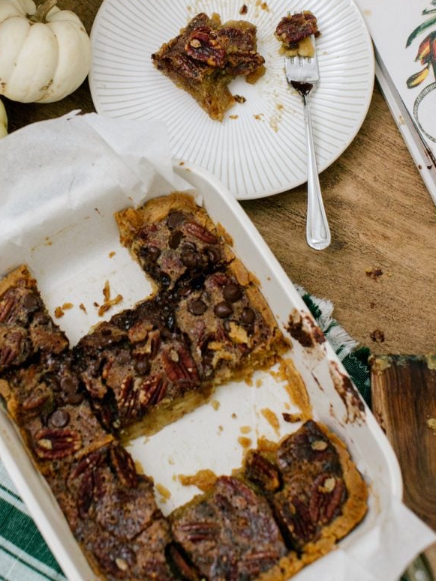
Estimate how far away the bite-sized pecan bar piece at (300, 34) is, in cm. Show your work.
Edges: (274, 33), (320, 33)
Actual size ≈ 3.5 cm
Size in pixels = 320 - 274 = 46 px
Focal length ≈ 1300 px
Depth = focal length * actual size / size in pixels = 1300 * 3.5 / 46 = 98.9 cm
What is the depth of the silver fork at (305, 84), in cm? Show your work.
Edges: (301, 41), (316, 250)
Actual size ≈ 15.1 cm
Size in pixels = sqrt((316 - 301)^2 + (250 - 41)^2) = 210 px
Depth = focal length * actual size / size in pixels = 1300 * 15.1 / 210 = 93.5 cm
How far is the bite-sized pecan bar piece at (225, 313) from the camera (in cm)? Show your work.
Edges: (206, 276), (254, 370)
Actual size ≈ 7.3 cm
Size in pixels = sqrt((254 - 206)^2 + (370 - 276)^2) = 106 px
Depth = focal length * actual size / size in pixels = 1300 * 7.3 / 106 = 89.5 cm
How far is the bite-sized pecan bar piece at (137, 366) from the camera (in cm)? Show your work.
Edges: (100, 324), (151, 425)
Actual size ≈ 7.9 cm
Size in pixels = sqrt((151 - 100)^2 + (425 - 324)^2) = 113 px
Depth = focal length * actual size / size in pixels = 1300 * 7.9 / 113 = 90.9 cm
